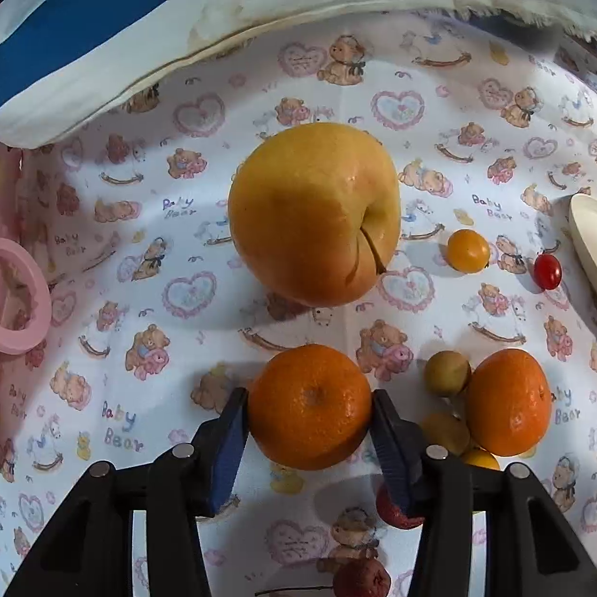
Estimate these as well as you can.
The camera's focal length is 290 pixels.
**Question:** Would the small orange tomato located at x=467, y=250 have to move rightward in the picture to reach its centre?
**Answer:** no

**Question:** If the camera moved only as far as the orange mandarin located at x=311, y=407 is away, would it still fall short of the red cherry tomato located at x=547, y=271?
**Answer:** yes

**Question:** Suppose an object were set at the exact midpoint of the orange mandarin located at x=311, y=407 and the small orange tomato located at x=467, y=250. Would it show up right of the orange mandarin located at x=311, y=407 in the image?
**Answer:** yes

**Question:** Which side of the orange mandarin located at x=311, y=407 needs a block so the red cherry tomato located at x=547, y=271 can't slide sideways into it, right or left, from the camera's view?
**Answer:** right

